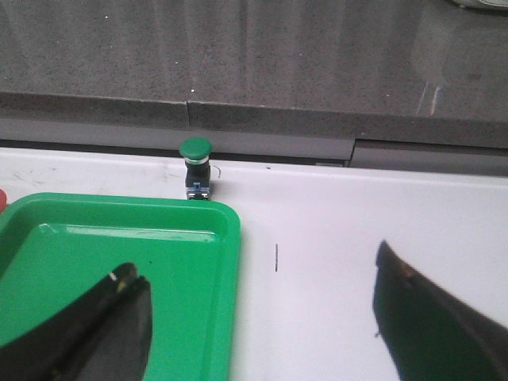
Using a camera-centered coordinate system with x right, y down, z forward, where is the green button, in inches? (-2.6, -1.5, 17.9)
